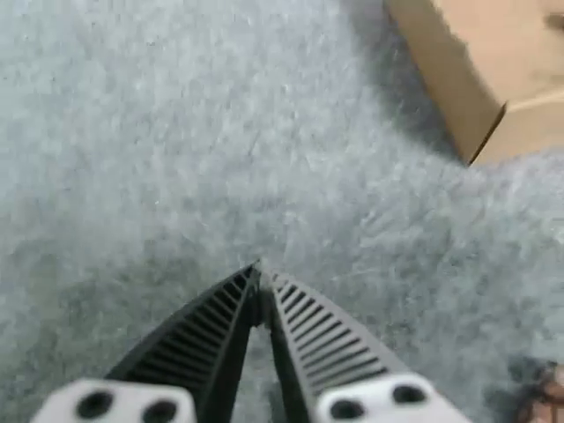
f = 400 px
Input: Guess how far the point at (153, 109) is from the lens. I need it in millimeters.
Output: 262 mm
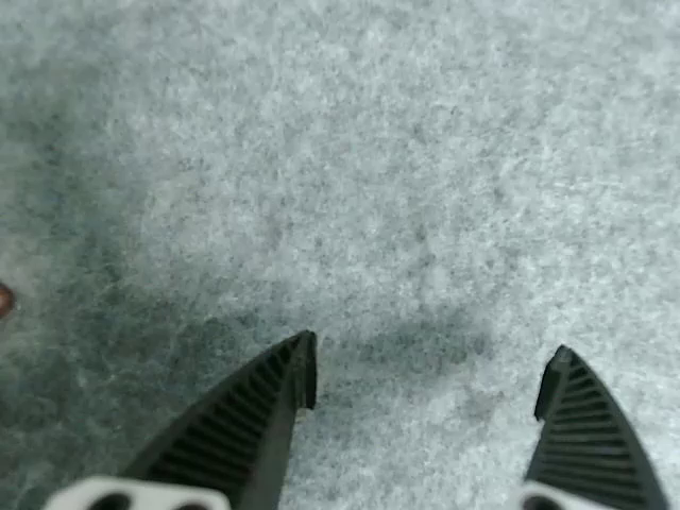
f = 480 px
Input: Guess how far the point at (77, 185) is from the lens. I need it in millimeters.
Output: 135 mm
